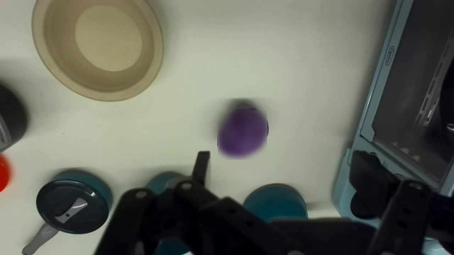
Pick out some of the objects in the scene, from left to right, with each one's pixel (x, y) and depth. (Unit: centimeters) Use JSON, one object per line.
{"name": "red round object", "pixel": [4, 167], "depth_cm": 41.5}
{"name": "black cylindrical object", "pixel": [14, 122], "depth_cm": 35.6}
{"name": "beige bowl", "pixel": [102, 50], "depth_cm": 36.5}
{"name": "purple round object", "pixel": [245, 130], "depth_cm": 36.3}
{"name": "teal canister", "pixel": [269, 202], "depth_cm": 45.9}
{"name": "blue toaster oven", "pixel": [407, 122], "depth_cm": 34.8}

